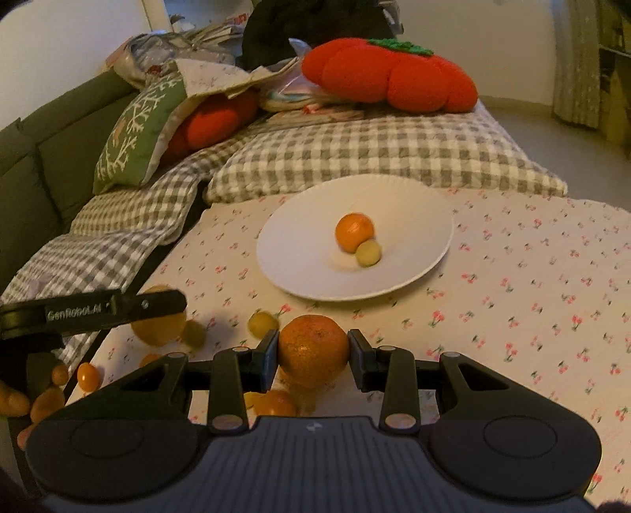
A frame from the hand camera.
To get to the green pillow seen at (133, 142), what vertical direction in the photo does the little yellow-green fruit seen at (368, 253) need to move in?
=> up
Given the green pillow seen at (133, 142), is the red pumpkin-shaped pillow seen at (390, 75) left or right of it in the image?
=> right
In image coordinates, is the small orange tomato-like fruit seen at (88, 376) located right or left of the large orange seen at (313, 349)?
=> left
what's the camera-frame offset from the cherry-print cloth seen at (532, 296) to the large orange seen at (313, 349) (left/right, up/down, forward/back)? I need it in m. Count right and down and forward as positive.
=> (-0.219, 0.005, -0.115)
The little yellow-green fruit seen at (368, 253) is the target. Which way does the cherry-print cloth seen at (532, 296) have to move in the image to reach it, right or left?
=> left
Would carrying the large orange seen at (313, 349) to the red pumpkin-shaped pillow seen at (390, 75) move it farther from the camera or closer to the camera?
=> farther
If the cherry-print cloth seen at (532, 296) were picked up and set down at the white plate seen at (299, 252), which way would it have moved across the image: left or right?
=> left
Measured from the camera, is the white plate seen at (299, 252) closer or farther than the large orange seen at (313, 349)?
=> farther
